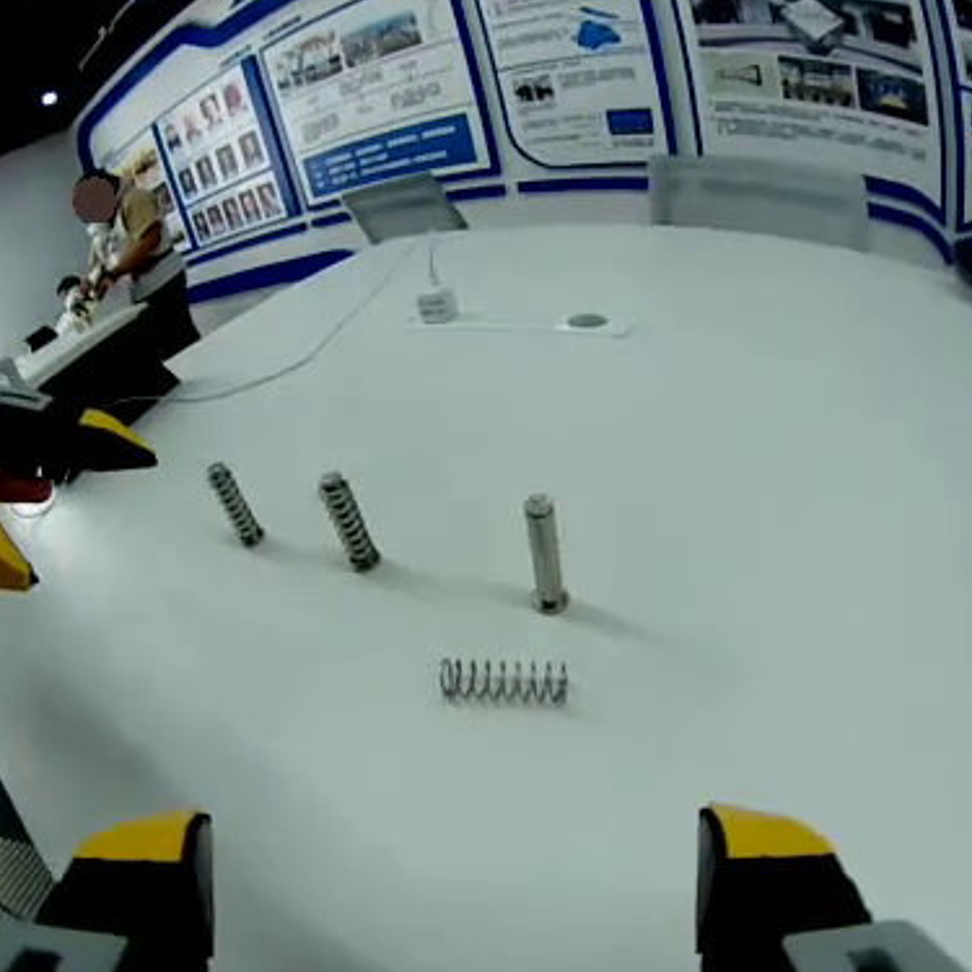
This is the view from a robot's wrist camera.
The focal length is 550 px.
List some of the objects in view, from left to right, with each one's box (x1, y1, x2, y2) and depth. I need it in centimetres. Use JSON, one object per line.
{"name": "metal spring", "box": [207, 461, 264, 547], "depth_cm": 30.3}
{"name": "metal spring", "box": [319, 472, 381, 573], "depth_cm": 26.6}
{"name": "grey chair", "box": [342, 171, 467, 244], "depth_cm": 150.6}
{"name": "white plug adapter", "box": [417, 288, 459, 324], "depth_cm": 54.2}
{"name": "metal spring", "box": [441, 658, 568, 705], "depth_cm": 22.5}
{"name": "metal pin", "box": [524, 495, 570, 614], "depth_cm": 23.9}
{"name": "grey chair", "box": [648, 156, 871, 251], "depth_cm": 69.5}

